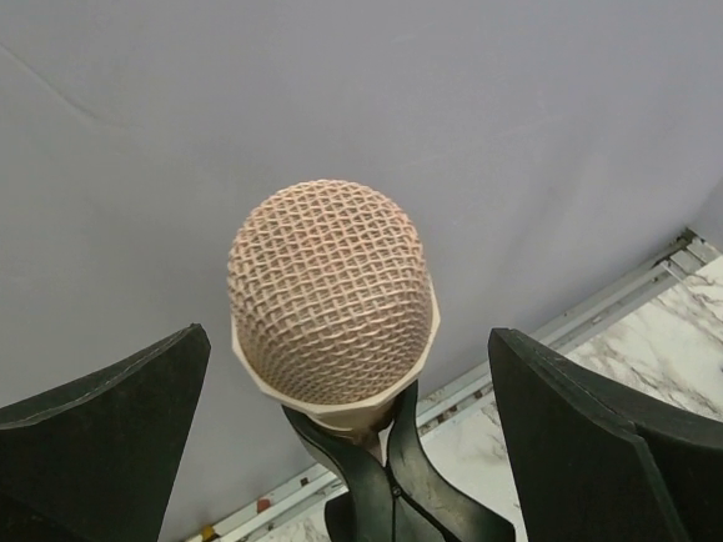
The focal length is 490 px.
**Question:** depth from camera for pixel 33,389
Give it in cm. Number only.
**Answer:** 21.7

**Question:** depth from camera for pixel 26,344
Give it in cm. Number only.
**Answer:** 19.8

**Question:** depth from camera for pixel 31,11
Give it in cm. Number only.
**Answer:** 12.5

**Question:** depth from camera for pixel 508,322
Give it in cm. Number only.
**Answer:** 49.4

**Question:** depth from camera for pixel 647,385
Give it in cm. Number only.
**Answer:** 48.6

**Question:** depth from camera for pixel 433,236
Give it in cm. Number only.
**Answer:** 30.6

